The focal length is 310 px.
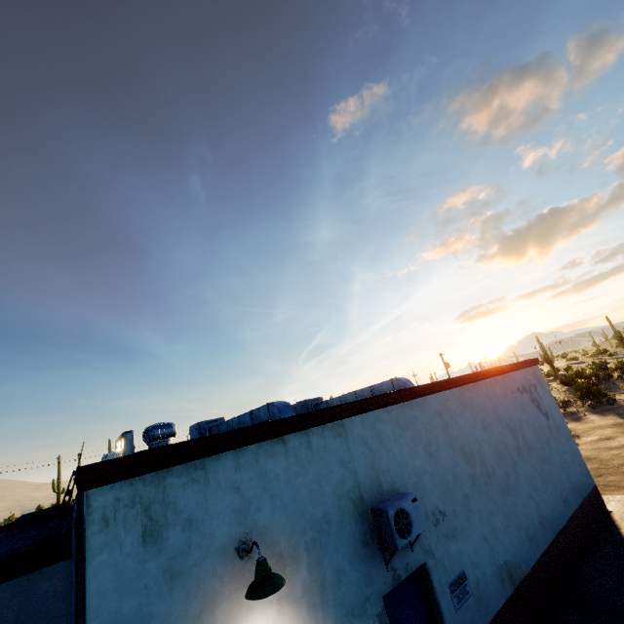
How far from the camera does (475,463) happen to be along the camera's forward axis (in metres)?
7.24

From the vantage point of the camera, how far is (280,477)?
462cm

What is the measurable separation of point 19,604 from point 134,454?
2419 mm

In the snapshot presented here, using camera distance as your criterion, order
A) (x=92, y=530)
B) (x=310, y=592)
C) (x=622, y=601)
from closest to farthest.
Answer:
(x=92, y=530) < (x=310, y=592) < (x=622, y=601)

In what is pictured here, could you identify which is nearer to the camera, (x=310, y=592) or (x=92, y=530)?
(x=92, y=530)

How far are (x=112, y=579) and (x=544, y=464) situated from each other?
10537 millimetres

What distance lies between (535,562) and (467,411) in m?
3.41

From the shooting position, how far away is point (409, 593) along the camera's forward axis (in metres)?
5.20

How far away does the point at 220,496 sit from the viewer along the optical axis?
4090mm

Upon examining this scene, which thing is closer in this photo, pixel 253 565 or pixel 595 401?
pixel 253 565

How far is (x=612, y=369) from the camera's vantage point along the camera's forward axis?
42.2m

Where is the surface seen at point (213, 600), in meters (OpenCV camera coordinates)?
(-1.15, 3.35, 3.62)

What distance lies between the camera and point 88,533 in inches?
129

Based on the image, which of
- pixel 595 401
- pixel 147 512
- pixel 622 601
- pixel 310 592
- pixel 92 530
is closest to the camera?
pixel 92 530

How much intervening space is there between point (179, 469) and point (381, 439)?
12.0ft

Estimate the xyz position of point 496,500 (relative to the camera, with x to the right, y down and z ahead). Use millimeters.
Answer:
(4224, 4313, 7133)

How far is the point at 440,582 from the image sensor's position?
5422mm

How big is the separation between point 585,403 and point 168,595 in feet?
119

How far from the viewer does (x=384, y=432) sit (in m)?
6.10

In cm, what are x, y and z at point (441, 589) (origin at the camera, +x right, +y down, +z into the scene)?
(223, 478, 538)

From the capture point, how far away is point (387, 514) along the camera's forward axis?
16.1 feet

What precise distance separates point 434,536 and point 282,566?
3176 mm
